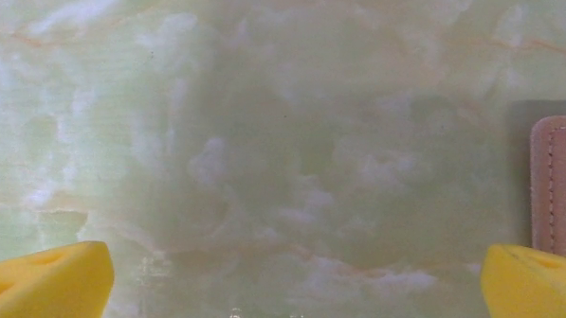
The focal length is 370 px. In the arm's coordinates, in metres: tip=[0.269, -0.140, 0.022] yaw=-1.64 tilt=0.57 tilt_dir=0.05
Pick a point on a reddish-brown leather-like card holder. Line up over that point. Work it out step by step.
Reddish-brown leather-like card holder: pixel (561, 139)
Going straight down, the gripper lands at: (298, 229)
Offset right in the image: about 0.070 m
Offset up in the image: about 0.026 m
Image right, in the arm's axes = (cos(yaw), sin(yaw)) = (cos(-1.64), sin(-1.64)) = (-0.069, -0.998)
Image up, in the arm's axes = (-sin(yaw), cos(yaw)) = (0.998, -0.069)
Move = offset right * image right + offset up * image up = 0.070 * (-0.069, -0.998) + 0.026 * (0.998, -0.069) = (0.021, -0.072) m
Goal = tip + move = (0.269, -0.140) + (0.021, -0.072) = (0.290, -0.212) m
Length of the move = sqrt(0.021^2 + (-0.072)^2) = 0.075 m
Lined up to begin with (within 0.02 m)? 0.075 >= 0.02, so no
